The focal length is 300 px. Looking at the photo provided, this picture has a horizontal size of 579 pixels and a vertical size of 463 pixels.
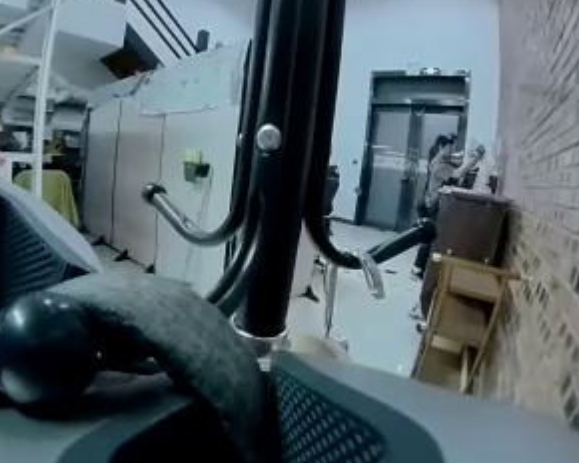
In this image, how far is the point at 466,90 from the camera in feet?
12.615

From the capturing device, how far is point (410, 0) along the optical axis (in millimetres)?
3985

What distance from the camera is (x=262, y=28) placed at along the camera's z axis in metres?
0.143

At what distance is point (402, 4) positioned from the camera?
407.3 cm

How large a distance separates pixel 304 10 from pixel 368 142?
5.033m

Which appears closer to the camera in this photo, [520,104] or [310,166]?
[310,166]

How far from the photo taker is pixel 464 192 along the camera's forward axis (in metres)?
1.699

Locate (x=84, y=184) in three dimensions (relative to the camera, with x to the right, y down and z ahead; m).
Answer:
(-2.428, -0.538, 3.099)

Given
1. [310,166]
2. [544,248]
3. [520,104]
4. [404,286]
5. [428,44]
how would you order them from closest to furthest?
[310,166] < [544,248] < [520,104] < [404,286] < [428,44]

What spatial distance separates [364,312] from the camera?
2.176 m

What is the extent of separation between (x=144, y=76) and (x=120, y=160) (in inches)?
31.84

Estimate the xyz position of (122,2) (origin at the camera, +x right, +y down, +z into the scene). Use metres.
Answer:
(-1.957, -2.722, 2.710)

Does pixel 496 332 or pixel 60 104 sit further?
pixel 60 104

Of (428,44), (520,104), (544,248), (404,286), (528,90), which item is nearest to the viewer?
(544,248)

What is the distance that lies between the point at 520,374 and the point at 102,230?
343.2 centimetres

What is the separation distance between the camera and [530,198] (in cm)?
121.3

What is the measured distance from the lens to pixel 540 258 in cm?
90.3

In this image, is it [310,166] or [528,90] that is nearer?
[310,166]

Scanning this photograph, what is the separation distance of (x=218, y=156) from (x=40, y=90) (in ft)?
3.280

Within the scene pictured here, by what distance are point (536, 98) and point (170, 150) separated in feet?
7.402

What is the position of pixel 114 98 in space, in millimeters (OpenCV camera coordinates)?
(-1705, -1296, 2509)

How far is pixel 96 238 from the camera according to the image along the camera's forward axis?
9.728 ft

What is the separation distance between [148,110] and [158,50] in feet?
6.954
